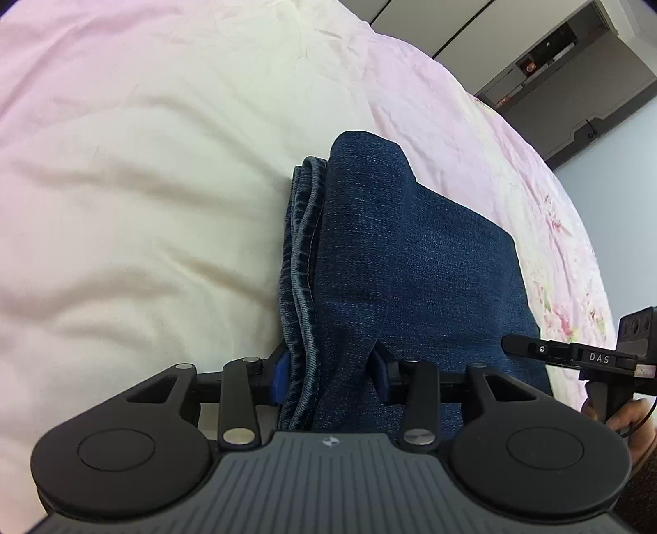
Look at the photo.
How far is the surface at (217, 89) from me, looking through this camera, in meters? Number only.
0.197

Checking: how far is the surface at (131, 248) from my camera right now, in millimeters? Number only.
129

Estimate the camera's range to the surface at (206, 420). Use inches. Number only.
4.5

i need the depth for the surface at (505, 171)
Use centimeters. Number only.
51.3

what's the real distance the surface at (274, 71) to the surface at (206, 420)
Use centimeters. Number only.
30.1

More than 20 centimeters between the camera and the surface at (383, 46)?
Yes

